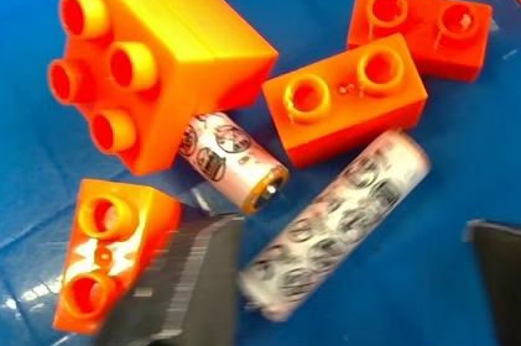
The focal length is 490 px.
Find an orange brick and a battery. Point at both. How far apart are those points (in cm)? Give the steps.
Orange brick: pixel (334, 104), depth ≈ 10.4 cm
Battery: pixel (375, 182), depth ≈ 10.7 cm
Difference in the image plane ≈ 1.9 cm
Depth difference = 10.7 - 10.4 = 0.3 cm
Distance = sqrt(difference in the image plane^2 + depth difference^2) = sqrt(1.9^2 + 0.3^2) = 1.9 cm
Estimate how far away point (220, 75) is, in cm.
10.3
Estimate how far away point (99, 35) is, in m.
0.095
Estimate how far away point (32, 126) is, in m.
0.127
